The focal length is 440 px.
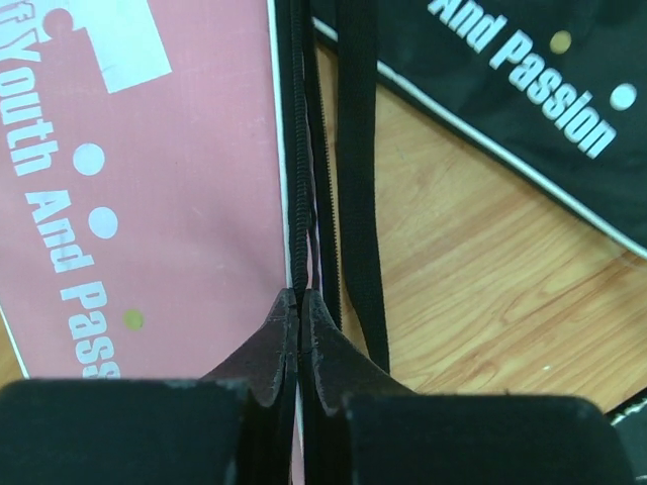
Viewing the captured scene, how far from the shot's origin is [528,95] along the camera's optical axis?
20.7 centimetres

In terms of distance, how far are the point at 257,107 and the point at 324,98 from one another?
39 millimetres

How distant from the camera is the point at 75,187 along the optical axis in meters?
0.19

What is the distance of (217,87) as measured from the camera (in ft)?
0.62

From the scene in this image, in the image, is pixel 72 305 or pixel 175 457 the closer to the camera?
pixel 175 457

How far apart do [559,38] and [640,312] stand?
147 millimetres

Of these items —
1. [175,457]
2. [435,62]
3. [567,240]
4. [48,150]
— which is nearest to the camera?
[175,457]

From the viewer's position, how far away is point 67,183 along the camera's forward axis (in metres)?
0.18

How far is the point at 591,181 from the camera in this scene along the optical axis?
8.32 inches

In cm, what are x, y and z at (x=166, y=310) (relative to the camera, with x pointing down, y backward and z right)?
(3.1, -19.5, -7.2)

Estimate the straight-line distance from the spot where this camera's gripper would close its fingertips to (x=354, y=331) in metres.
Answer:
0.09

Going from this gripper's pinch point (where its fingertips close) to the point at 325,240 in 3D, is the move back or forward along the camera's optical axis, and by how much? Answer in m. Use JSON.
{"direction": "forward", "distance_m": 0.062}

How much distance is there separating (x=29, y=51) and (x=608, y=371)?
318 mm

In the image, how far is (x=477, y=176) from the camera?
8.92 inches

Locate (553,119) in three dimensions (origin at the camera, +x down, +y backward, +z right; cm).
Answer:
(-5.7, -20.8, 10.7)

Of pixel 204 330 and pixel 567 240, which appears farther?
pixel 567 240

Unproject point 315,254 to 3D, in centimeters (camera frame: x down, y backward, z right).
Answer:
(0.5, -20.4, -0.4)

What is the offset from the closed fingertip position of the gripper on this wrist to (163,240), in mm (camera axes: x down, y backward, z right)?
(-20, -44, -64)

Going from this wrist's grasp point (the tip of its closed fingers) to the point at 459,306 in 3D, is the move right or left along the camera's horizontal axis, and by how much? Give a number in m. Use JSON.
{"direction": "right", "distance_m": 0.079}

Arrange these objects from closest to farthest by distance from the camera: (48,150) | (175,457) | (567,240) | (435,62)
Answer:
(175,457)
(48,150)
(435,62)
(567,240)

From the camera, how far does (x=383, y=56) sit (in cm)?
21.0

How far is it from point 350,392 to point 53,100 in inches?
7.21

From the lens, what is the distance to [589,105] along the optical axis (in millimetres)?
207

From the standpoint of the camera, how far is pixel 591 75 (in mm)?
206

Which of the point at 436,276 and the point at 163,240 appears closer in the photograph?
the point at 163,240

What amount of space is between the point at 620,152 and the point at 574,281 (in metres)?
0.07

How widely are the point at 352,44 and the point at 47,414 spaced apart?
0.21 metres
